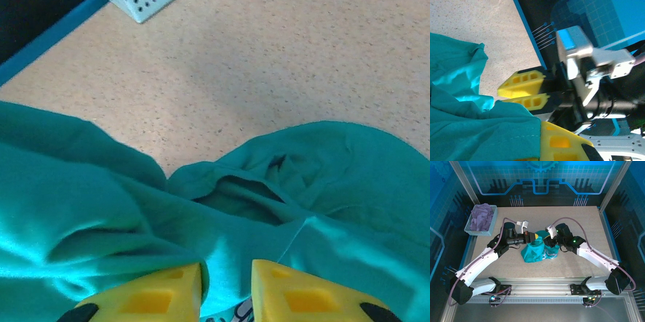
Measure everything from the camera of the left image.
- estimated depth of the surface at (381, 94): 33 cm
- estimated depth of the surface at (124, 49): 49 cm
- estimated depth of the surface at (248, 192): 26 cm
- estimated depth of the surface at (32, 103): 48 cm
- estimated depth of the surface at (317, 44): 39 cm
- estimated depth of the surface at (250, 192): 26 cm
